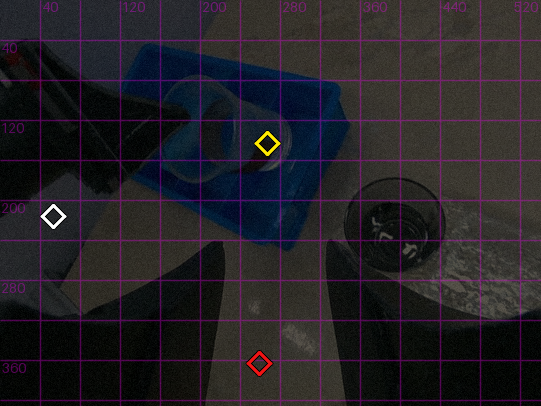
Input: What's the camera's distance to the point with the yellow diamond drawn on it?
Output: 30cm.
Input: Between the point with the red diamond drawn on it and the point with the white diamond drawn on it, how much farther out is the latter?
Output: Close to 15cm.
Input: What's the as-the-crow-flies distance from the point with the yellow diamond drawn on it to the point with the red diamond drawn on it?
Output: The distance is about 27cm.
